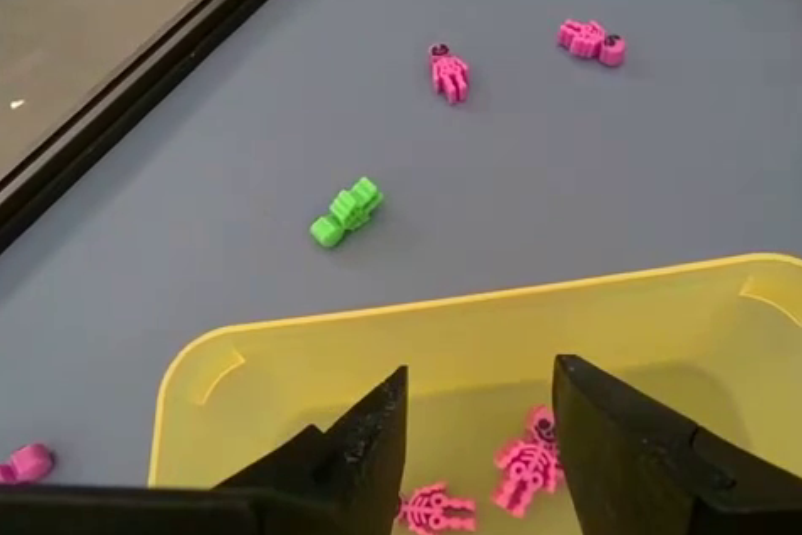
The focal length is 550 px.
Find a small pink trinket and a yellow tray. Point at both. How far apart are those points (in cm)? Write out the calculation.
Small pink trinket: pixel (433, 512), depth ≈ 17.7 cm
Yellow tray: pixel (733, 333), depth ≈ 17.3 cm
Gap across the image ≈ 11.2 cm
Depth gap = 17.7 - 17.3 = 0.4 cm
Straight-line distance = √(gap across the image² + depth gap²) = √(11.2² + 0.4²) = 11.2 cm
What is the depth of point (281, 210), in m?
0.258
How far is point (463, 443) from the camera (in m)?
0.195
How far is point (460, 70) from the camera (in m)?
0.269
